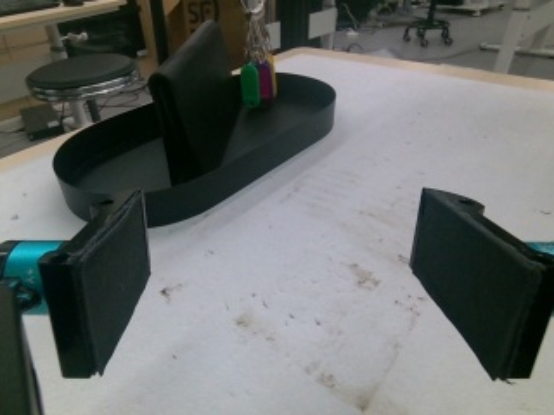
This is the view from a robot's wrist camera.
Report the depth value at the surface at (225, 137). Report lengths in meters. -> 0.368 meters
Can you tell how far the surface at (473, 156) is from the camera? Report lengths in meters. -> 0.343 meters
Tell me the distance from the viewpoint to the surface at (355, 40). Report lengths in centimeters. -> 325.9 centimeters
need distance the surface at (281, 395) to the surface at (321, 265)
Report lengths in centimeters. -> 8.6 centimeters
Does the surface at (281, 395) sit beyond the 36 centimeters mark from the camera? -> no
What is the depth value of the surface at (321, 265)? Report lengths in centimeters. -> 23.4 centimeters
